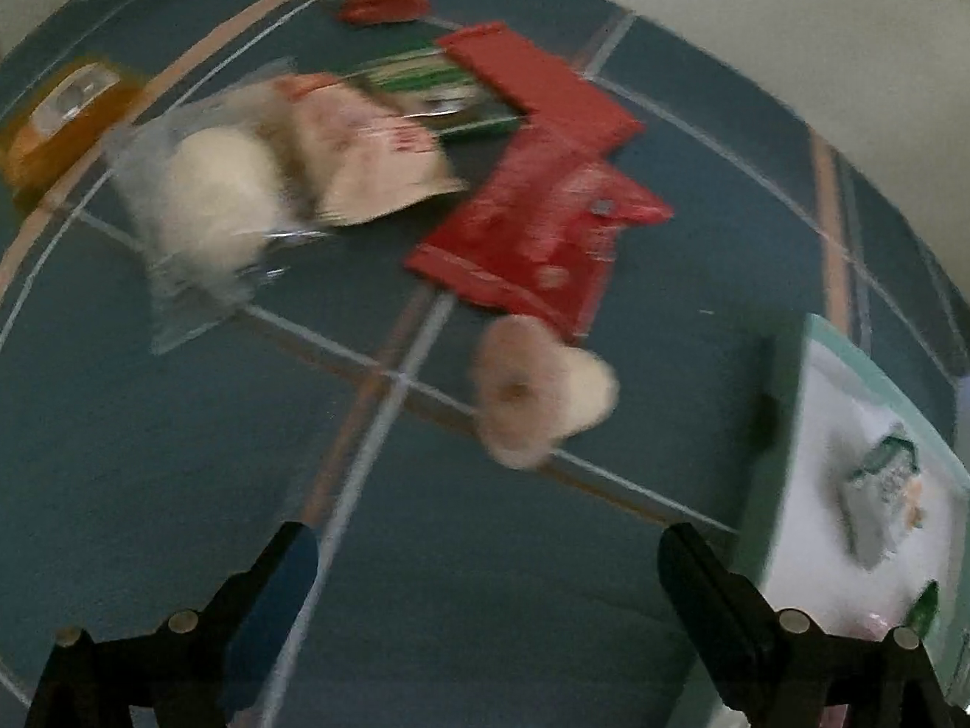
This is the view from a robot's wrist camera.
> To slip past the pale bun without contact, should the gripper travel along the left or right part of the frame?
right
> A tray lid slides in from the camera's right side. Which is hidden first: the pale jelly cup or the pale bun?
the pale jelly cup
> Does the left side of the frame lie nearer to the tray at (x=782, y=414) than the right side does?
no
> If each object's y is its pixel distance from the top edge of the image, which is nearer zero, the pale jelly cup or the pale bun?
the pale bun
